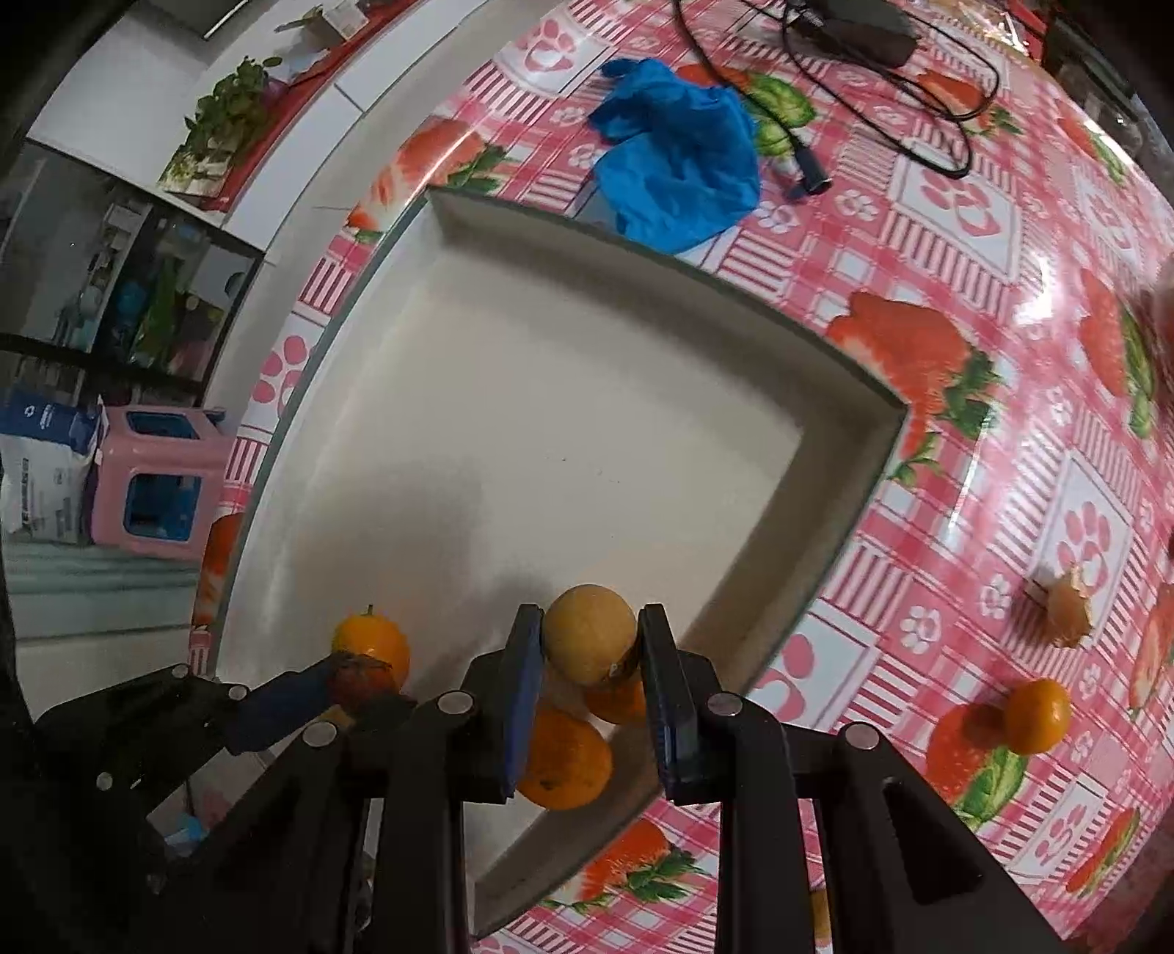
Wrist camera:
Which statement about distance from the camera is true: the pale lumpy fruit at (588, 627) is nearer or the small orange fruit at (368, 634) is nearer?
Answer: The pale lumpy fruit is nearer
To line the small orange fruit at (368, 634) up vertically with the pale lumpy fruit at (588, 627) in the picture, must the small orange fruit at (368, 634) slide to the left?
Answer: No
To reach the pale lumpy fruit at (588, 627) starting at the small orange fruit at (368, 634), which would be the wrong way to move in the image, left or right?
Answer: Left
